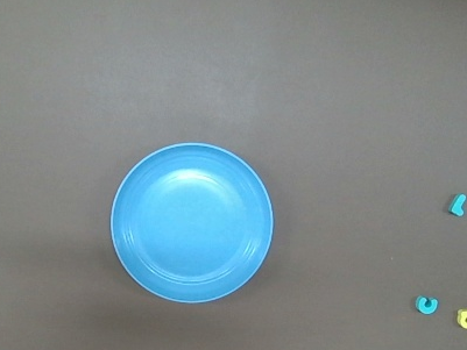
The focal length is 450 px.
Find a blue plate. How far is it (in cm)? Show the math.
Position in the image: (193, 207)
Edge pixels: (111, 222), (273, 222)
Size in the image = 273 − 111 = 162 px
True size ≈ 19.8 cm
Distance = focal length × true size ÷ size in the image = 450 × 19.8 ÷ 162 = 55.0 cm
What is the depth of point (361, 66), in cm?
54.3
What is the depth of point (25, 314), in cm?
59.5
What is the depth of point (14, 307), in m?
0.593
